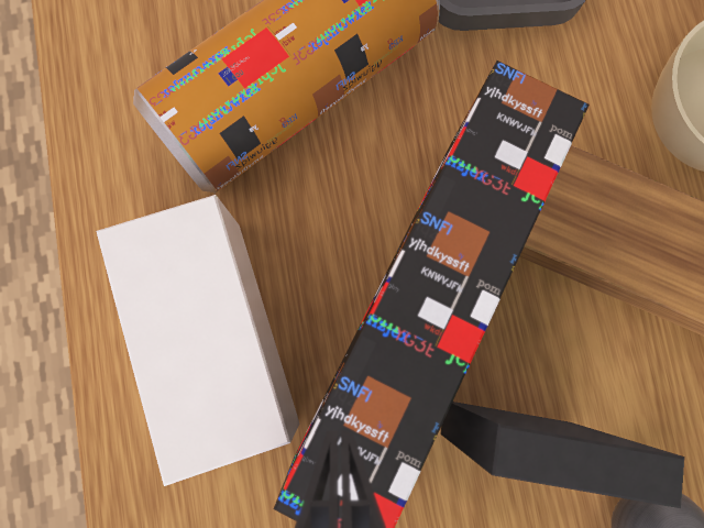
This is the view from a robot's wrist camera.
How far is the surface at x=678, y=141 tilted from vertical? 14 deg
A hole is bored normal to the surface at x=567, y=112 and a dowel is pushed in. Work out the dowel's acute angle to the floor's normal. 0 deg
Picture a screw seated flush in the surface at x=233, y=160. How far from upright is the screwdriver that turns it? 71 deg
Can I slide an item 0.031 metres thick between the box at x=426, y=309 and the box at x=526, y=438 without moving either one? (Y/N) N
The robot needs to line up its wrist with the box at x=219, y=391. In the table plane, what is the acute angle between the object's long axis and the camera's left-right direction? 72 deg
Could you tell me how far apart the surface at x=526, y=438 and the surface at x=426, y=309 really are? 0.049 metres
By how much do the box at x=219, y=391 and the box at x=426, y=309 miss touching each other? 0.004 metres
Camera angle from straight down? 9 deg
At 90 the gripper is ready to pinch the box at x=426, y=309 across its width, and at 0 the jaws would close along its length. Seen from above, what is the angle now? 62 deg
